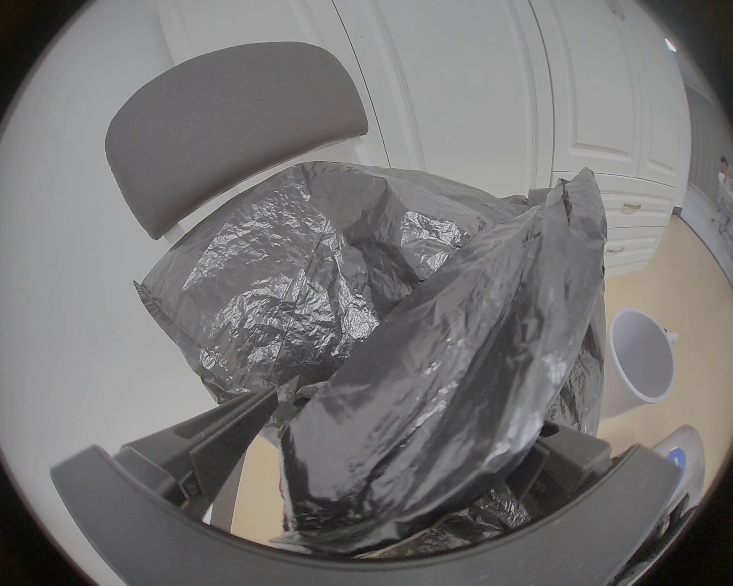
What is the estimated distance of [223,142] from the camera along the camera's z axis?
0.536 ft

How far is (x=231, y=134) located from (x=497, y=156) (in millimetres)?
494

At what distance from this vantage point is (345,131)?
270 millimetres

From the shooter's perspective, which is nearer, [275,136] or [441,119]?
[275,136]

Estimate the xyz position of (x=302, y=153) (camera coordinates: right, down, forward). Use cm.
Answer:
(-9.2, -20.4, 24.2)

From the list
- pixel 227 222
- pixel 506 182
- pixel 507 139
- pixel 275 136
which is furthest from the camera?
pixel 506 182

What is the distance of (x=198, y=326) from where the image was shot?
0.405 ft

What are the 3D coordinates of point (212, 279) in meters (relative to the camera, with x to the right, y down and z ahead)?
(-0.124, -0.012, 0.136)

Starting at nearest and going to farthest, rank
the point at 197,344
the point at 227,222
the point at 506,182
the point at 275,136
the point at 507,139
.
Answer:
the point at 197,344 → the point at 227,222 → the point at 275,136 → the point at 507,139 → the point at 506,182

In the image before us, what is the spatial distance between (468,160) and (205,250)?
1.613ft

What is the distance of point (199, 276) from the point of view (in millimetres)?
134

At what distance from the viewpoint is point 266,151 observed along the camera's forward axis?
0.665 ft

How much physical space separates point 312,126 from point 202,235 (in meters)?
0.222

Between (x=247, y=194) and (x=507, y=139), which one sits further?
(x=507, y=139)

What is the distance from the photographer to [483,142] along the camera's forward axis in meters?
0.315

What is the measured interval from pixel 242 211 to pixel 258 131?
0.451 ft

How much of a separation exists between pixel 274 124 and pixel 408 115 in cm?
26.7

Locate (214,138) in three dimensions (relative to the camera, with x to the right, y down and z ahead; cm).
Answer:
(-17.5, -18.0, 15.5)

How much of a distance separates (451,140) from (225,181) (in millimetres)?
419

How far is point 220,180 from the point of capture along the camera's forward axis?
0.179 metres

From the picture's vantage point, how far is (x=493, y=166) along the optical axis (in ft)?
1.144

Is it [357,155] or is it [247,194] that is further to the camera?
[357,155]

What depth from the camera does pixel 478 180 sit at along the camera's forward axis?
1.244 ft
